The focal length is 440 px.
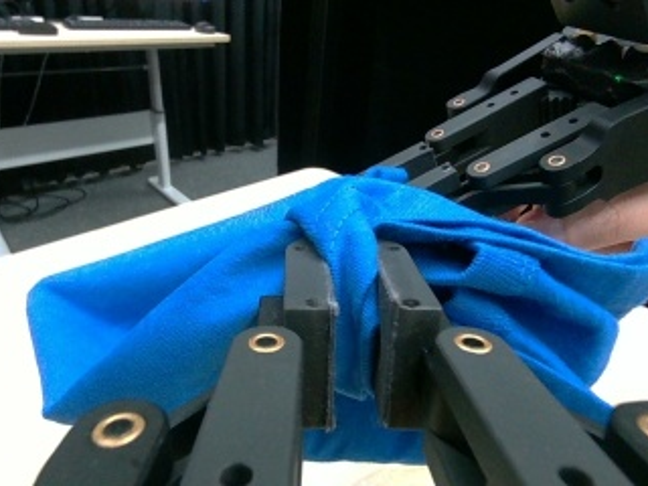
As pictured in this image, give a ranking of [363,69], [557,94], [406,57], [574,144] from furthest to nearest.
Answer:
[363,69] > [406,57] > [557,94] > [574,144]

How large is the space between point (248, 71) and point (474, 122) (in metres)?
2.53

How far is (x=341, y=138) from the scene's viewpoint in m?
1.69

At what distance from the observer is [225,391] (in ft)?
0.19

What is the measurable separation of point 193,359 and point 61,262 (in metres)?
0.34

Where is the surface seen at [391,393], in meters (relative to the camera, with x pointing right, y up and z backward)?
(0.012, -0.027, -0.080)

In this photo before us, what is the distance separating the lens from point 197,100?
233.5cm

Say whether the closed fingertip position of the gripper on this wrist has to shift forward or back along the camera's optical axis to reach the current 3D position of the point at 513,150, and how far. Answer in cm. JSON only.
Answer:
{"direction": "forward", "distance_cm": 3.3}

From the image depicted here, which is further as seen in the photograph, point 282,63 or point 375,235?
point 282,63

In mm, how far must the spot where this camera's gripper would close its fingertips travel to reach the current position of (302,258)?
21

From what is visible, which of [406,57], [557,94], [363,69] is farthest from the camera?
[363,69]

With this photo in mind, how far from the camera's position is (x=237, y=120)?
2.56 meters

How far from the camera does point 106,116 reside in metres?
1.81

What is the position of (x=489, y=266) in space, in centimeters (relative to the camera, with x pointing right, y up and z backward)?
(3.4, -0.5, -9.3)

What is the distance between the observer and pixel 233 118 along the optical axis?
253.8 centimetres

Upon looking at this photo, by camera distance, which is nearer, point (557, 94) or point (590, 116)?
point (590, 116)

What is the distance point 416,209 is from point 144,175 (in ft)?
7.84

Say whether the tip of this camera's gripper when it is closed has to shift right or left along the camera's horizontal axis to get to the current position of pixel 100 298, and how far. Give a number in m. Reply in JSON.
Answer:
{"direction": "left", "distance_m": 0.080}

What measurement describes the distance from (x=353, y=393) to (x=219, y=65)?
2510 millimetres

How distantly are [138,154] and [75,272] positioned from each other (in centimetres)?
238.8

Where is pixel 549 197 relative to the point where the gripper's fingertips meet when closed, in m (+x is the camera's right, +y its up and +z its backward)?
(0.067, 0.022, -0.027)

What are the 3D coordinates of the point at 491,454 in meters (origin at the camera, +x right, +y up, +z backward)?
(0.020, -0.025, -0.053)

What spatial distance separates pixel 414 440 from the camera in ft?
0.34

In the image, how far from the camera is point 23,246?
1.62 meters

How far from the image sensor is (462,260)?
100 mm

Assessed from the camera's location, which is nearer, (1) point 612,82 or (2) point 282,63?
(1) point 612,82

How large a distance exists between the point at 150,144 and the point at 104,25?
2.717 feet
